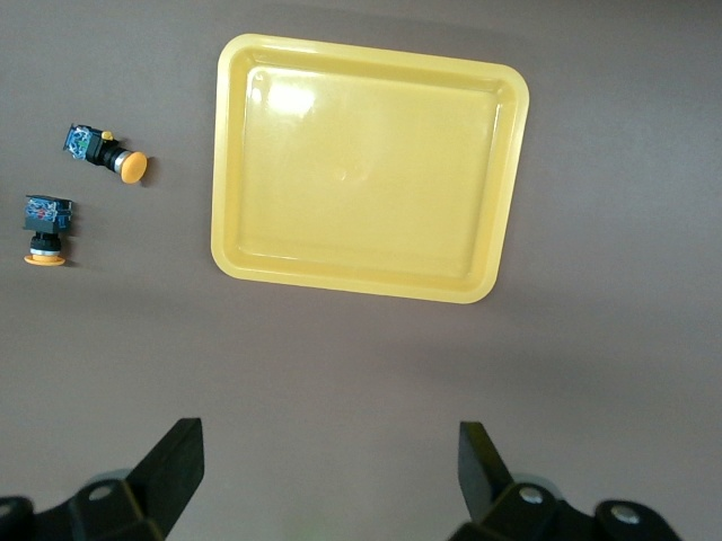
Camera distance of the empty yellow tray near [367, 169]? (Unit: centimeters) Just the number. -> 50.8
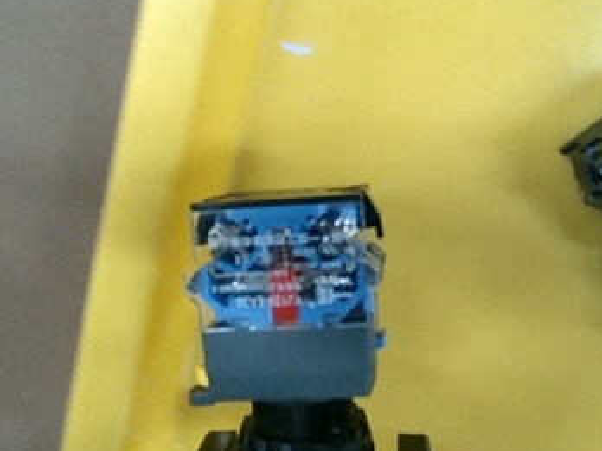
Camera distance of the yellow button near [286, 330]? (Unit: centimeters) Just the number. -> 12.9
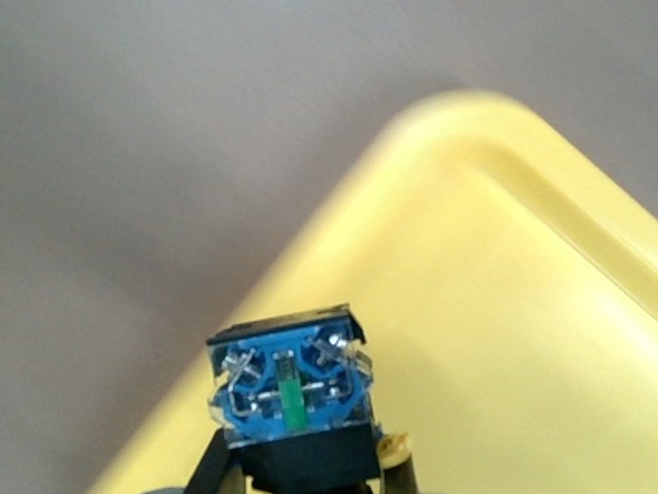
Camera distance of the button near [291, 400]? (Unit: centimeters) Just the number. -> 13.0
